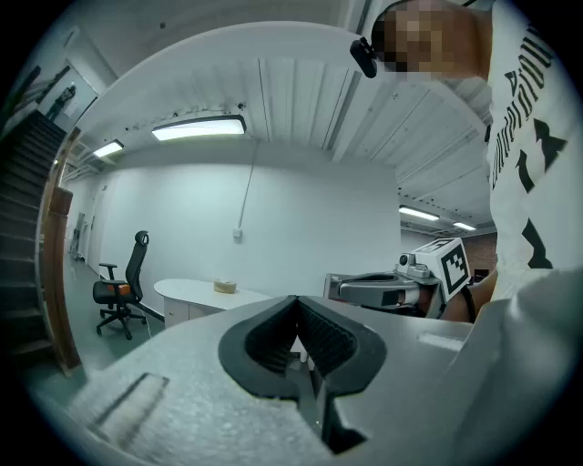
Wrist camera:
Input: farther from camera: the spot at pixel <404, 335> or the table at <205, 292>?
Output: The table at <205, 292>, I'd say.
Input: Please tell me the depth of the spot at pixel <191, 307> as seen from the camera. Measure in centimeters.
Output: Estimated at 83.2 cm.
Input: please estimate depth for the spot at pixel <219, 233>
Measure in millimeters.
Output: I'd estimate 1465 mm.
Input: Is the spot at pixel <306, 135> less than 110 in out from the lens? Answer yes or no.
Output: Yes
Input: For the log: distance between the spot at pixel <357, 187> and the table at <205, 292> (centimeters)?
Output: They're about 204.9 cm apart.
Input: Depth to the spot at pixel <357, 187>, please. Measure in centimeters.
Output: That's 162.4 cm.
